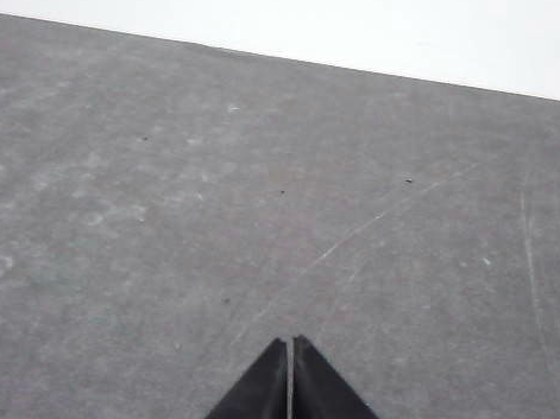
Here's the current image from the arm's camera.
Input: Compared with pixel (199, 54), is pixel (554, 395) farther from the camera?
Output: Nope
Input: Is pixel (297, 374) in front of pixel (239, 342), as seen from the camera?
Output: Yep
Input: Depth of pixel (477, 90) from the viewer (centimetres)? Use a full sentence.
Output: The distance between the lens and pixel (477, 90) is 68.5 centimeters.
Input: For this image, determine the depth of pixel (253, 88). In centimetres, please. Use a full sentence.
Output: Seen from the camera, pixel (253, 88) lies at a depth of 59.6 centimeters.
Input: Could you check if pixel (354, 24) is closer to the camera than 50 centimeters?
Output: Nope
